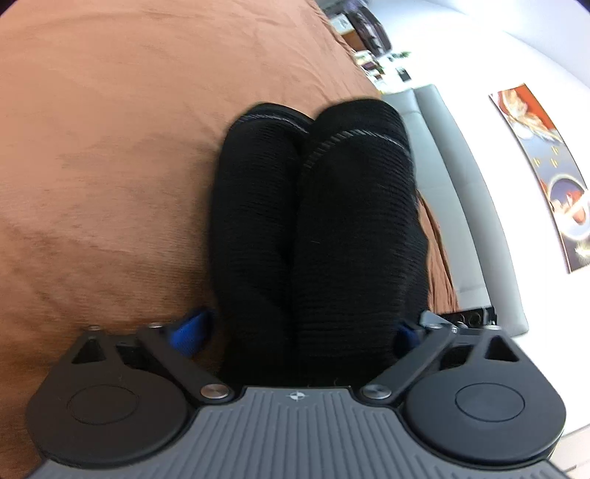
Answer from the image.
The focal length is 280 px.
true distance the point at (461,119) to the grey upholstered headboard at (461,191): 0.76 m
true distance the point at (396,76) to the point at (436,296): 2.32 m
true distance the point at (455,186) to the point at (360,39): 1.85 m
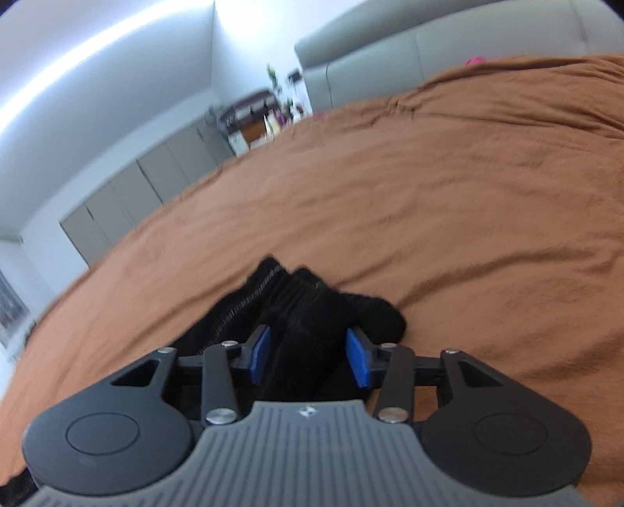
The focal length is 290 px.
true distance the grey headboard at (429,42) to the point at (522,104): 0.77 m
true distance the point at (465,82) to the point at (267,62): 2.18 m
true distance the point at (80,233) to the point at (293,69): 3.17 m
